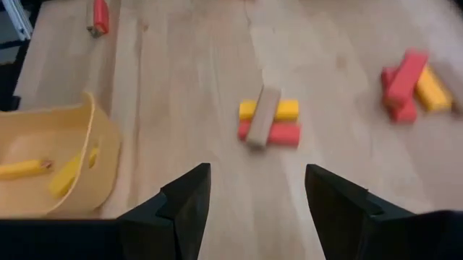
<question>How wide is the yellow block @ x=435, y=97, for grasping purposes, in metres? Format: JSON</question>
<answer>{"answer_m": 0.032}</answer>
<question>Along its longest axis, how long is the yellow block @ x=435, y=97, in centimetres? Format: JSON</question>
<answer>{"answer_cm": 4.8}</answer>
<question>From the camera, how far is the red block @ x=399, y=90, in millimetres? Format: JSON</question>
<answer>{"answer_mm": 271}</answer>
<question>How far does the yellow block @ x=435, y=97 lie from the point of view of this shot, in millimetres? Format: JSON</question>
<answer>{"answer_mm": 276}</answer>
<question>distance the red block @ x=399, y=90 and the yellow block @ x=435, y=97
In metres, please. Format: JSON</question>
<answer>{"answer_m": 0.047}</answer>
